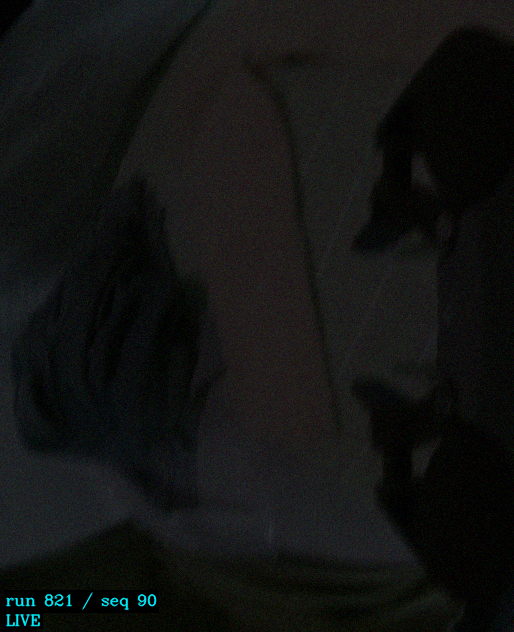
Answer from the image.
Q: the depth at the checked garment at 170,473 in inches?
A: 12.7 in
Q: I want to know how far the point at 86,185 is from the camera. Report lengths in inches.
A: 14.7 in
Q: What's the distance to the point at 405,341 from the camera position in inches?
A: 7.1 in
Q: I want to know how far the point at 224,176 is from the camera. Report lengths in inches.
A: 10.3 in
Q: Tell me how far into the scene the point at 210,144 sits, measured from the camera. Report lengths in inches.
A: 10.8 in
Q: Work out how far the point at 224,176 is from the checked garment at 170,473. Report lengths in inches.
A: 14.2 in
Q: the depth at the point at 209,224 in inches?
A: 10.8 in
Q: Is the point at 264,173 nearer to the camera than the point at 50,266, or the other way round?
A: the point at 264,173
